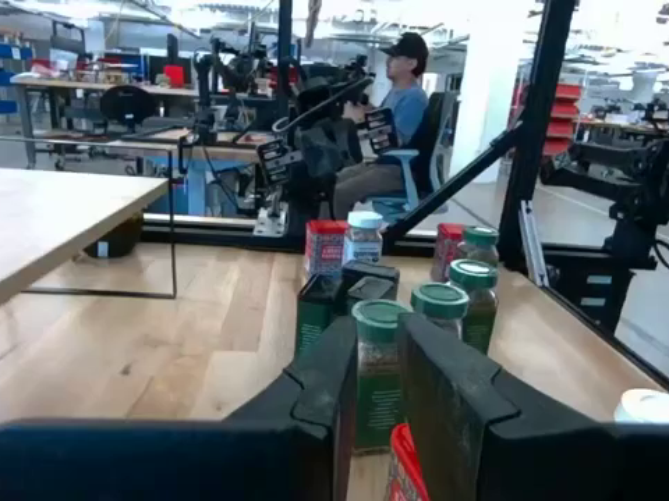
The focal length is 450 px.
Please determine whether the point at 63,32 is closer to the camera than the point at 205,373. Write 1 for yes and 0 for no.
0
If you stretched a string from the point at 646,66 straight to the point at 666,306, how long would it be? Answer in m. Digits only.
2.31
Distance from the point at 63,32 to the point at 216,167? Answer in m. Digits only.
2.79
